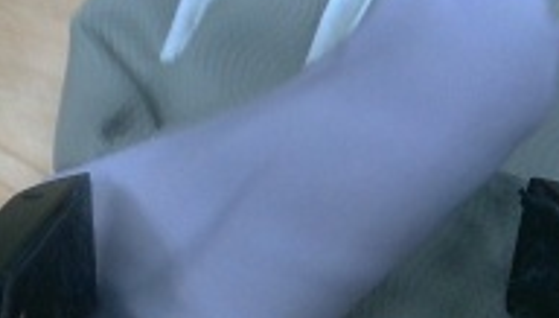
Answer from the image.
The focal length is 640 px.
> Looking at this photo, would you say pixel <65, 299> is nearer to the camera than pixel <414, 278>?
yes
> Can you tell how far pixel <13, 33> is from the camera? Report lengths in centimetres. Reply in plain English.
The camera is separated from pixel <13, 33> by 15.9 cm.
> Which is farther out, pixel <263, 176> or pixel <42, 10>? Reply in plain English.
Ranking pixel <263, 176> and pixel <42, 10> by depth, the farther comes out as pixel <42, 10>.
